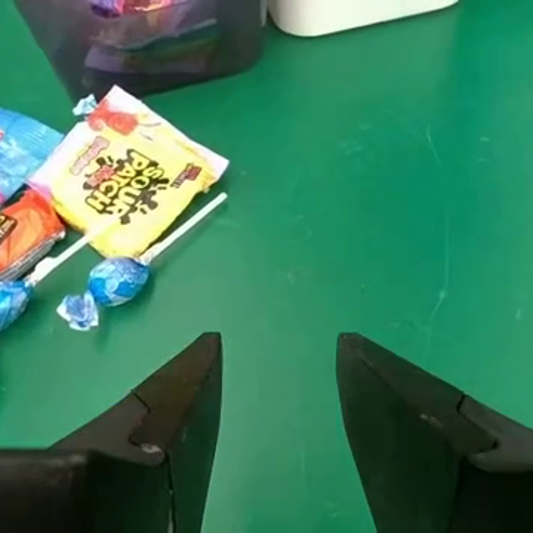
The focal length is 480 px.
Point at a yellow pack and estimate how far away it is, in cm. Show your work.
Location: (126, 171)
Edge pixels: (72, 226), (173, 126)
Apparent size = √((173 - 72)² + (226 - 126)²) = 142 px
Real size ≈ 7.2 cm
Depth = focal length · real size / apparent size = 480 · 7.2 / 142 = 24.3 cm
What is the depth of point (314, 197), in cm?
23.0
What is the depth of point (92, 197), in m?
0.229
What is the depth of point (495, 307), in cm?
19.1
